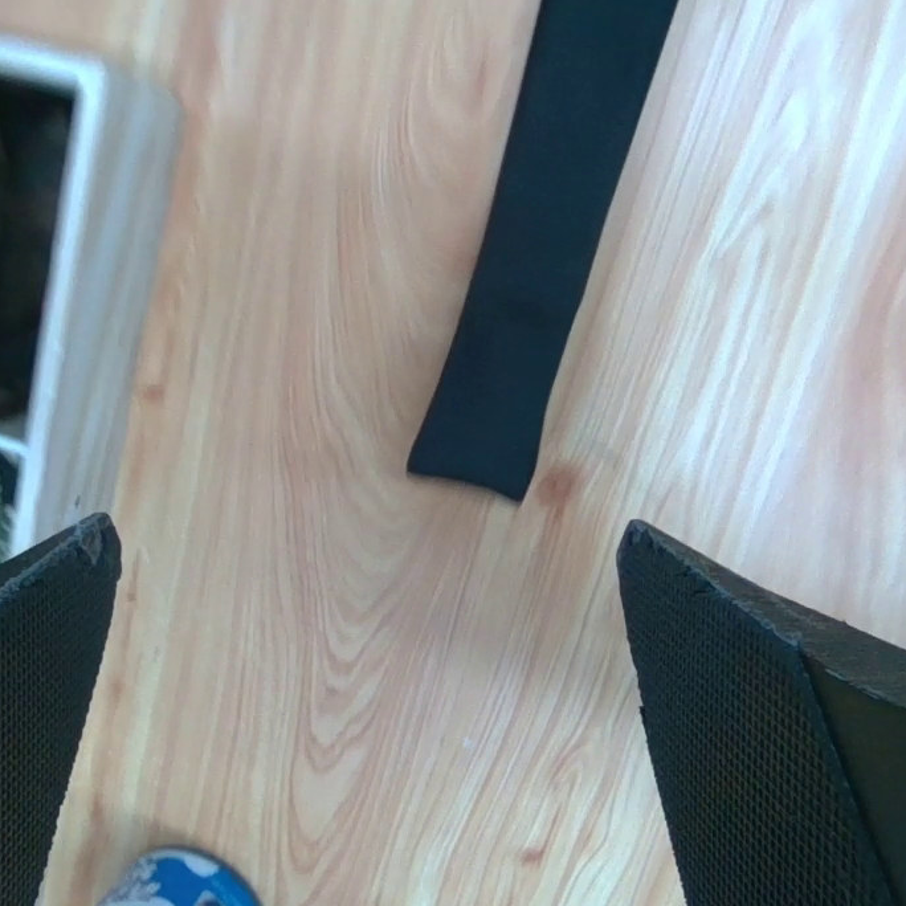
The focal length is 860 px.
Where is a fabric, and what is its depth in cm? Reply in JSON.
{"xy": [608, 0], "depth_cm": 24.8}
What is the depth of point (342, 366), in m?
0.285
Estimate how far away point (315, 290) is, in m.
0.283
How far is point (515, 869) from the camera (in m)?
0.301
